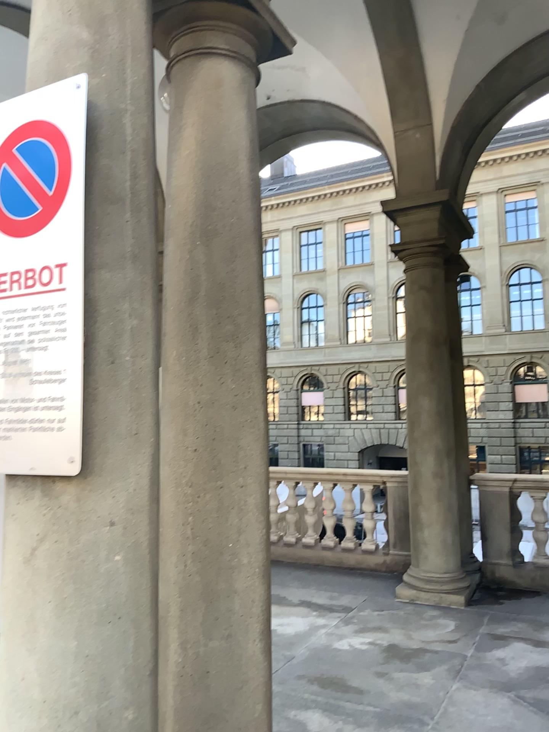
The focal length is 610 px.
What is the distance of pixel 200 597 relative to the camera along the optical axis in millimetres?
2086

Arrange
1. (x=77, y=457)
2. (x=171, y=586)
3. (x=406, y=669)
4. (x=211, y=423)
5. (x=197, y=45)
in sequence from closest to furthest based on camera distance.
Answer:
(x=77, y=457) < (x=171, y=586) < (x=211, y=423) < (x=197, y=45) < (x=406, y=669)

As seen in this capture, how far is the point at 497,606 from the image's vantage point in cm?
496

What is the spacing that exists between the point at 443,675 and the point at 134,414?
116 inches

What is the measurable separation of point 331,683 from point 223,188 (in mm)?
2863

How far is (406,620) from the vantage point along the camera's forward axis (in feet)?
15.0

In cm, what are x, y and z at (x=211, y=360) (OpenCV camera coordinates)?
(-22, 1, 217)

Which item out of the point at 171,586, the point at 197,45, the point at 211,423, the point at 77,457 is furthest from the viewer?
the point at 197,45

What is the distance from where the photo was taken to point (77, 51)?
167 centimetres

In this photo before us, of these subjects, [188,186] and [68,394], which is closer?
[68,394]

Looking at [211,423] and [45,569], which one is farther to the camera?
[211,423]

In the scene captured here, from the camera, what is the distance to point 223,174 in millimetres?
2277

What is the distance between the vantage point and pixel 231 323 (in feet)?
7.28

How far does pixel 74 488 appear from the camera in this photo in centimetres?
153

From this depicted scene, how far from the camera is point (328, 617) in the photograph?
467 centimetres

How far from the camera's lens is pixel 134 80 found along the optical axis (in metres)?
1.75

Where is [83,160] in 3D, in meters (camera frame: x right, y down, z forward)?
(-0.50, -0.52, 1.58)

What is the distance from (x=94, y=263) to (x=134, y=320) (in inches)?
8.7

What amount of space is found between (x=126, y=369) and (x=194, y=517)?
69 centimetres

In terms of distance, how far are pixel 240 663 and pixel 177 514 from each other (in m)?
0.56

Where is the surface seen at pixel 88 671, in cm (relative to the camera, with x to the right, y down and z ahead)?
(-45, 77, 149)

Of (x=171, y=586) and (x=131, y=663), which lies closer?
(x=131, y=663)

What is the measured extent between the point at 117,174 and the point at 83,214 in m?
0.19
